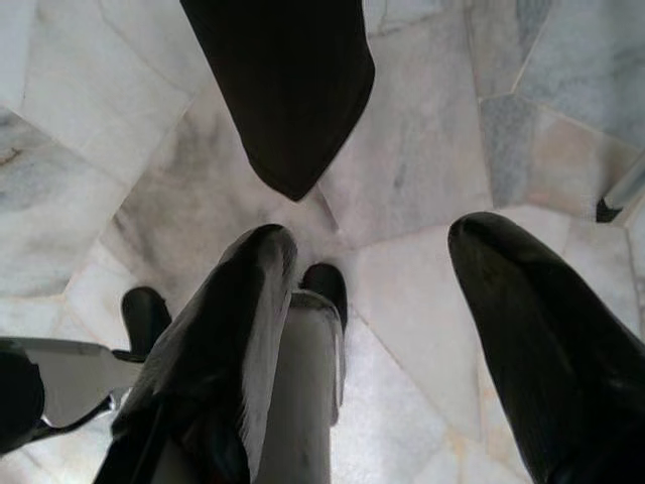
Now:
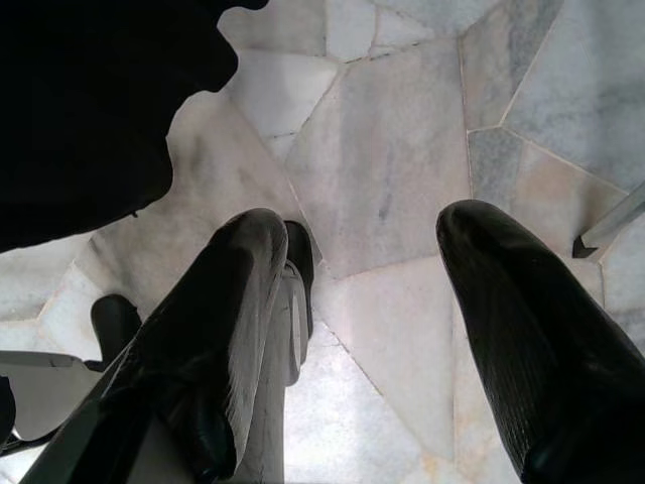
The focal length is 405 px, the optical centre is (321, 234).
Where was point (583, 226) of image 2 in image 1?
[605, 188]
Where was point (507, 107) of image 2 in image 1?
[518, 74]
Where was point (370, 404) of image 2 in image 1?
[391, 378]
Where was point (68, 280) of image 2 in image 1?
[92, 257]
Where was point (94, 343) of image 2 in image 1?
[118, 321]
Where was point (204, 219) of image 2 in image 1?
[223, 193]
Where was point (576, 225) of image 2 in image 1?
[598, 188]
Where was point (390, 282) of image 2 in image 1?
[408, 252]
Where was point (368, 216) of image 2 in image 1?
[383, 185]
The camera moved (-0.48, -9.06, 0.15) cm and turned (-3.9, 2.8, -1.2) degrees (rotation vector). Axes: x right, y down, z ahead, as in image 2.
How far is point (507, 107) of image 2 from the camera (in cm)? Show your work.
In image 1: (518, 74)
Lens distortion: small
With the camera's turn undone = (518, 74) rotated by (3.9, -2.8, 1.2) degrees = (503, 49)
Shift in y = 49 - 107 = -58 px
Pixels from centre = 49 - 234 = -185 px
Depth = (focal length * move down - pixels from centre * move ahead) / shift = (405 * (-9.06) - (-185) * 0.15) / (-58) = (-3669.3 - (-27.75)) / (-58) = -3641.55 / (-58) = 62.8 cm
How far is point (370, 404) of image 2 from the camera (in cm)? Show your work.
In image 1: (391, 378)
Lens distortion: small
With the camera's turn undone = (391, 378) rotated by (3.9, -2.8, 1.2) degrees = (367, 348)
Shift in y = 348 - 404 = -56 px
Pixels from centre = 348 - 234 = 114 px
Depth = (focal length * move down - pixels from centre * move ahead) / shift = (405 * (-9.06) - 114 * 0.15) / (-56) = (-3669.3 - 17.1) / (-56) = -3686.4 / (-56) = 65.8 cm
